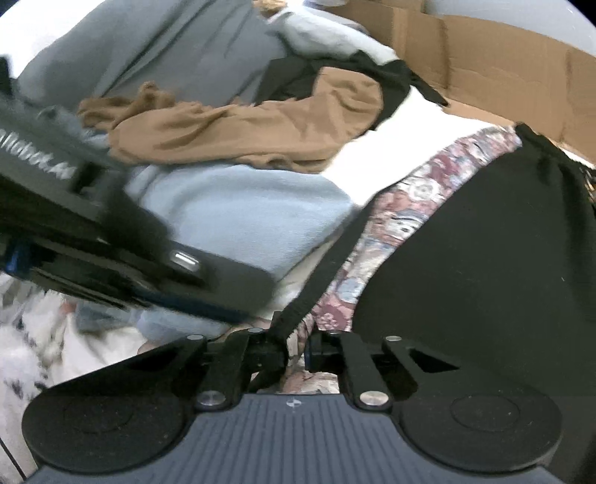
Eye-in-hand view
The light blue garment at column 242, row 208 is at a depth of 259 mm.
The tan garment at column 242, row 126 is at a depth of 294 mm.
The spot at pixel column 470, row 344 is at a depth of 166 mm.
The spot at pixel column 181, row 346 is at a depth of 78 mm.
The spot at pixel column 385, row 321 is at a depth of 201 mm.
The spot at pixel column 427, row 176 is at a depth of 295 mm.
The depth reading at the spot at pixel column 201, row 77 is 426 mm.
